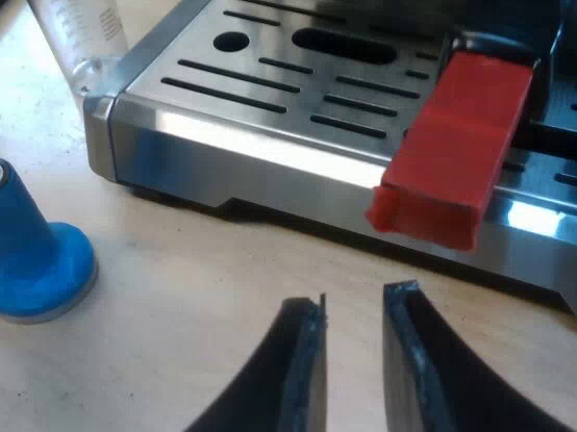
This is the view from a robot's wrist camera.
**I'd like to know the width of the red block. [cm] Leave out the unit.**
2.1

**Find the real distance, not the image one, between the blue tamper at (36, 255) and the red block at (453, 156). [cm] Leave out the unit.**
21.5

